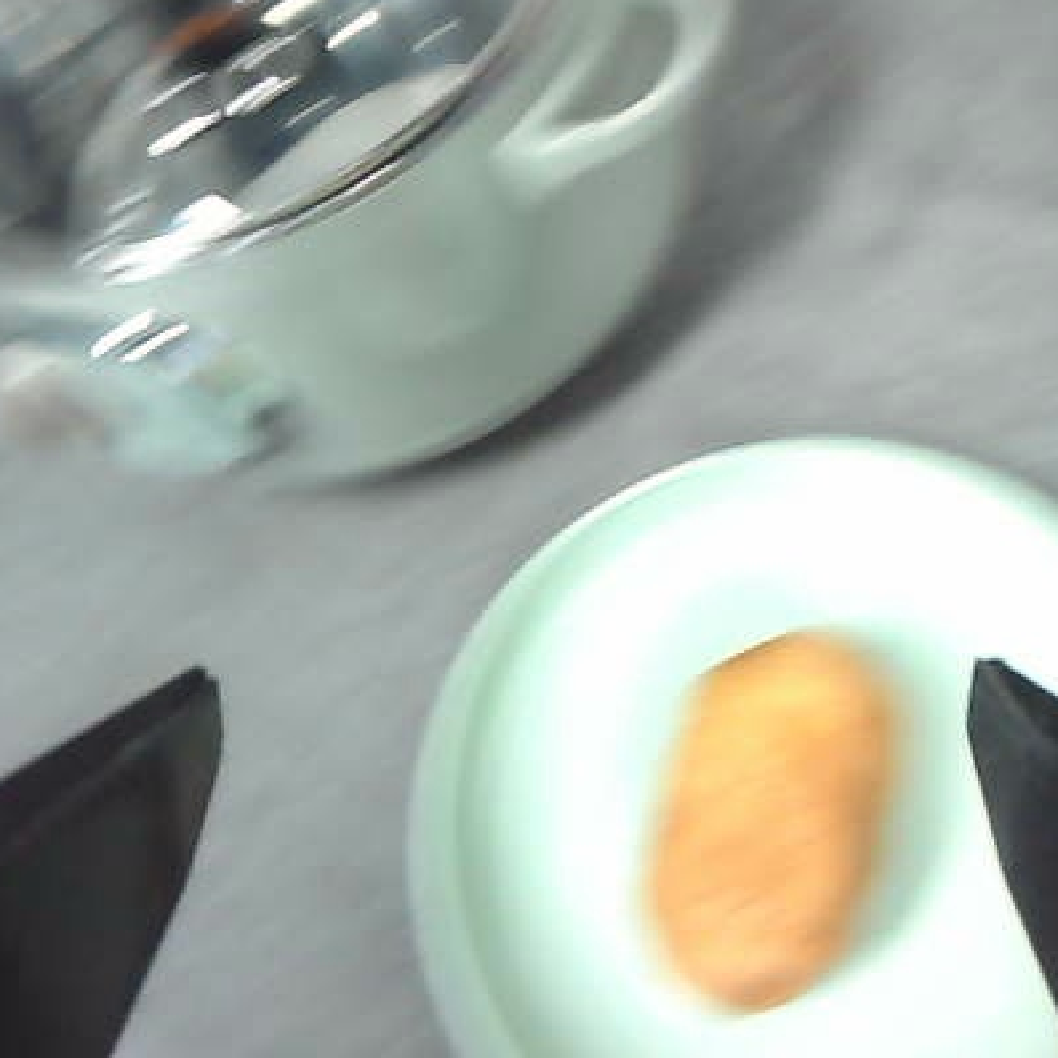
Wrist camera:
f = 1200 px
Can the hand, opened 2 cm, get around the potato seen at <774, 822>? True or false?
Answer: False.
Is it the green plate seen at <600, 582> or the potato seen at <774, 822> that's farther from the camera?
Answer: The green plate, I'd say.
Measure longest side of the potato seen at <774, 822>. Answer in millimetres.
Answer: It measures roughly 87 mm.
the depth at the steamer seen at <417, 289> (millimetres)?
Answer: Depth: 317 mm.
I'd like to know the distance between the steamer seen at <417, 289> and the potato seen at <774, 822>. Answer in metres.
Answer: Roughly 0.159 m in a straight line.
